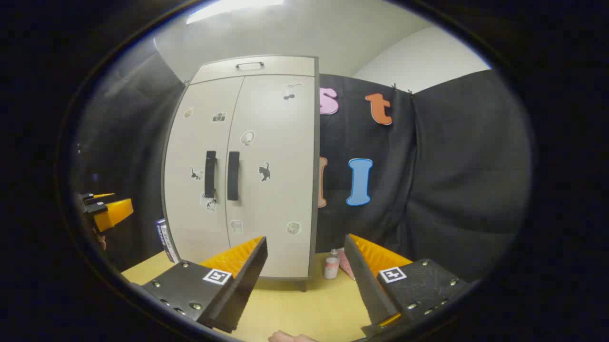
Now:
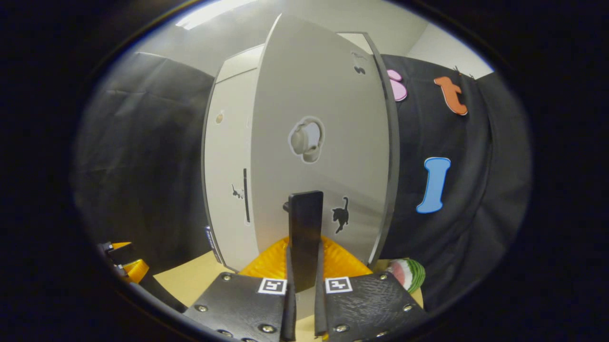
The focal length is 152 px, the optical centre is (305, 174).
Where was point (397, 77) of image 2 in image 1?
[334, 94]
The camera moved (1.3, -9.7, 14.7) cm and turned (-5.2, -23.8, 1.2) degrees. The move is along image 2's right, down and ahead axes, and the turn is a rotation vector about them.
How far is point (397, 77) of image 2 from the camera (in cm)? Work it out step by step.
In image 1: (334, 94)
Lens distortion: too large to triangulate
Estimated depth ~ 43.3 cm
